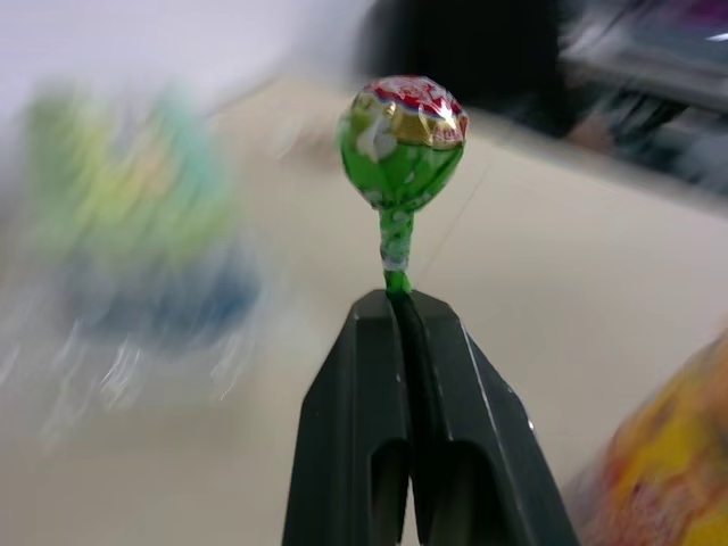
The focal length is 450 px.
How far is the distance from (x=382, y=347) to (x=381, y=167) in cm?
3.8

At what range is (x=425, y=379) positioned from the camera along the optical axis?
66 millimetres

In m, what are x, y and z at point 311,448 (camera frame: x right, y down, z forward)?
(-0.007, 0.024, 0.060)

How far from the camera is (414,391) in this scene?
68mm

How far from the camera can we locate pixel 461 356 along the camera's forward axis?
0.224ft

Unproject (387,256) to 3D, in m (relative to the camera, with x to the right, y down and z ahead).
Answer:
(0.005, -0.004, 0.098)

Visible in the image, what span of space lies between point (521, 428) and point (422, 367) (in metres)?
0.016

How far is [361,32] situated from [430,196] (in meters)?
0.872

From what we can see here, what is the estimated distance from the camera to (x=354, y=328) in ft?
0.245

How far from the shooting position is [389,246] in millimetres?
97

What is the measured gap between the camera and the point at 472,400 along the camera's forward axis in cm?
6.2

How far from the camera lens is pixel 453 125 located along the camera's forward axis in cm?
9.0

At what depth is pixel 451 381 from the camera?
0.209ft

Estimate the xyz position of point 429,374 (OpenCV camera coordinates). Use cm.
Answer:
(1.0, 1.5, 6.6)

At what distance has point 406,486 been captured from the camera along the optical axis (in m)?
0.062

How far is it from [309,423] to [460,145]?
0.062 metres
